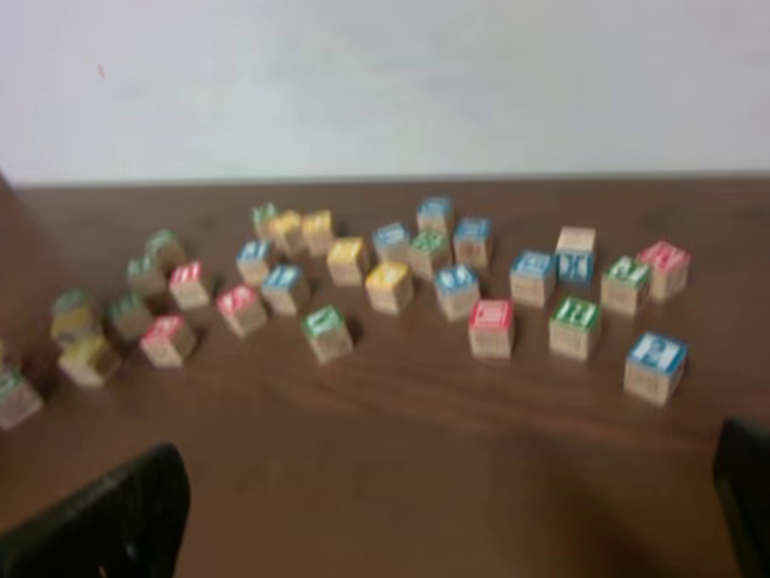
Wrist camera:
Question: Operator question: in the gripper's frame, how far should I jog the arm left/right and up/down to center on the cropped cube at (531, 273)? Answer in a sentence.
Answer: In gripper coordinates, pointing the fingers straight at the cropped cube at (531, 273) calls for a shift of 3.0 in to the right and 3.8 in down.

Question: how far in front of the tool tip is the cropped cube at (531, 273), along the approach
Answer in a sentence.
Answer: Along where the gripper points, the separation between its tips and the cropped cube at (531, 273) is 12.6 in.

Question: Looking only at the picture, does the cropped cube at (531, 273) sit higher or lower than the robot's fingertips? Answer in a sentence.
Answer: The cropped cube at (531, 273) is higher in the picture.

